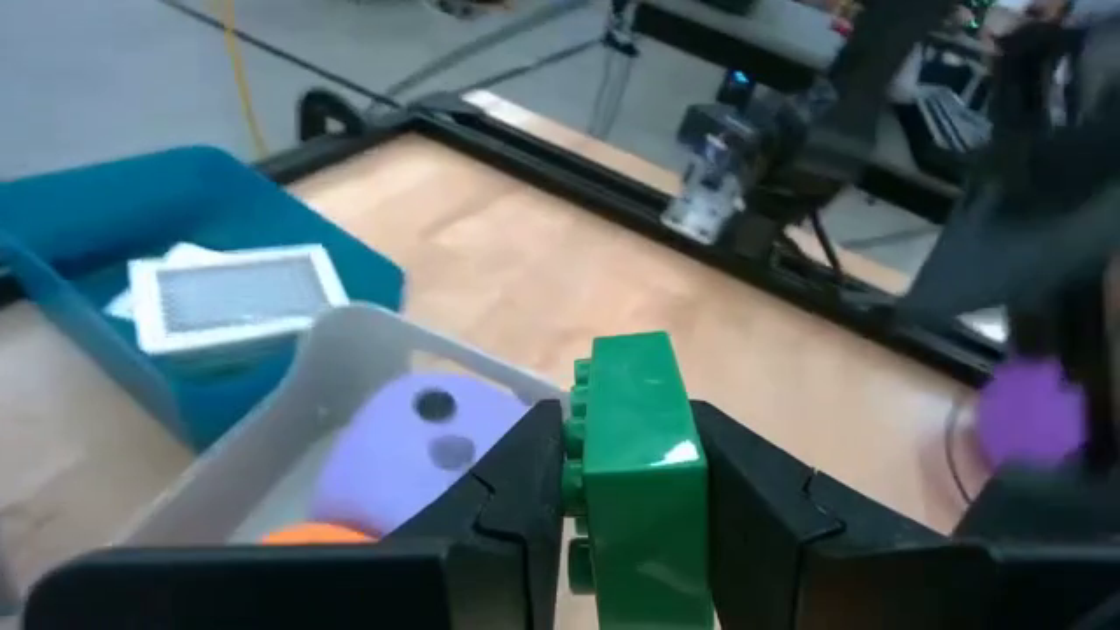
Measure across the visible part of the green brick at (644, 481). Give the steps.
Actual size ≈ 2.1 cm
Edges: (564, 484), (707, 479)
Apparent size = √((707 - 564)² + (484 - 479)²) = 143 px
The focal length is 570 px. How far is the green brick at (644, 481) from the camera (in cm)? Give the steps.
Distance from the camera = focal length · actual size / apparent size = 570 · 2.1 / 143 = 8.4 cm
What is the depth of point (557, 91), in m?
3.28
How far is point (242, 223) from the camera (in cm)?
37.3
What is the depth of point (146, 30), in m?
2.63
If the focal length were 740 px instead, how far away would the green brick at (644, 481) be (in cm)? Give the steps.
Distance from the camera = focal length · actual size / apparent size = 740 · 2.1 / 143 = 10.9 cm
